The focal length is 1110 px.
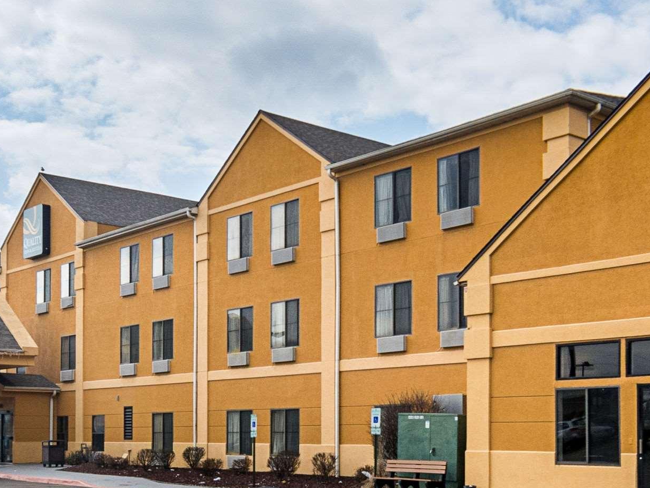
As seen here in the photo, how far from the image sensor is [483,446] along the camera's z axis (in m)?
24.0

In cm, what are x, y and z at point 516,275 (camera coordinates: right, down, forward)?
(413, 69, 2363)

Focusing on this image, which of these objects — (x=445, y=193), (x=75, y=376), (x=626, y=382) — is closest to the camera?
(x=626, y=382)

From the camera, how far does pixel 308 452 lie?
34300 mm

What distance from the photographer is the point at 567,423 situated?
22051 mm

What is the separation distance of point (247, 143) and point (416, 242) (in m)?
10.0

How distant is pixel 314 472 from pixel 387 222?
8124 mm

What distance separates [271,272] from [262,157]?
3.95 metres

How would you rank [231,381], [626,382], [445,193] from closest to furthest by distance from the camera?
[626,382] < [445,193] < [231,381]

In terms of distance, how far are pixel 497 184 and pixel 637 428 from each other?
352 inches

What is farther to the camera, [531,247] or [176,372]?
[176,372]

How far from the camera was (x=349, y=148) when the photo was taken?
1440 inches

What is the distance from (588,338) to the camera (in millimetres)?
21675

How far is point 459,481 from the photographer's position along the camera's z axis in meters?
25.3

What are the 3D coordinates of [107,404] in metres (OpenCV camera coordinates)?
(-8.85, 6.56, 46.48)

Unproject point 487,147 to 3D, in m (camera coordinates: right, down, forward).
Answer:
(4.17, -2.49, 28.15)

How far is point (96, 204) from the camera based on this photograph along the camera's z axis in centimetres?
5157

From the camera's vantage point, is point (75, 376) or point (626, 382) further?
point (75, 376)

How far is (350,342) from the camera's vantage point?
32.8m

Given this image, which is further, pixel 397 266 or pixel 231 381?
pixel 231 381

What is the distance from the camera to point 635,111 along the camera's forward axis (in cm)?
2115

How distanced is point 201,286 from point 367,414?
35.1 feet

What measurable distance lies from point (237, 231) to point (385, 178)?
8.58 metres
